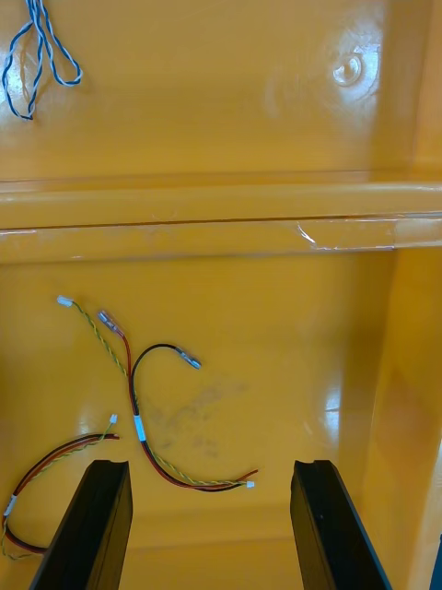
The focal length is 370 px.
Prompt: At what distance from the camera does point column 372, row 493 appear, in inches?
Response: Close to 11.4 in.

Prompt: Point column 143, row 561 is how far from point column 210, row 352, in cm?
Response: The distance is about 20.3 cm.

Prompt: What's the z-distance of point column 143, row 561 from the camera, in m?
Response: Estimated at 0.308 m.

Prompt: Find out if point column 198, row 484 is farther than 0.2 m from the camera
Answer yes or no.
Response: yes

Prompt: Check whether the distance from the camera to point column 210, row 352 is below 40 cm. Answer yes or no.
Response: yes

